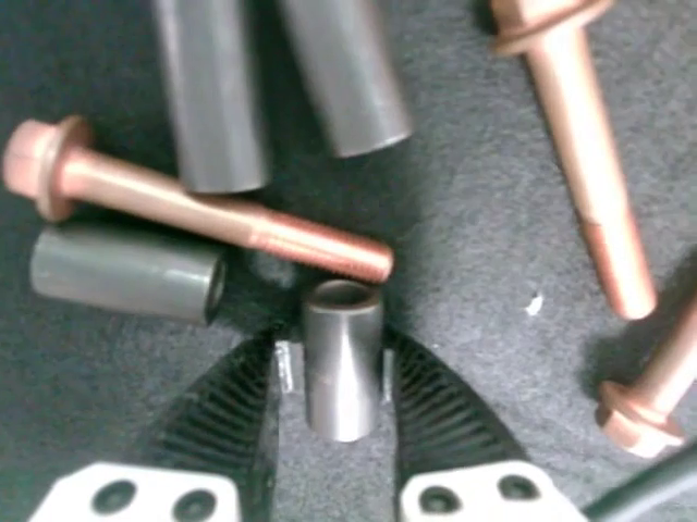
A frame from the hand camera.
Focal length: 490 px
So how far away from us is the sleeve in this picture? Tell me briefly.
It's 11.8 cm away.

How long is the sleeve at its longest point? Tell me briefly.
4.0 cm, roughly.

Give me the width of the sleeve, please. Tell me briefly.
That'd be about 1.9 cm.

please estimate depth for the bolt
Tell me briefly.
11.9 cm from the camera.

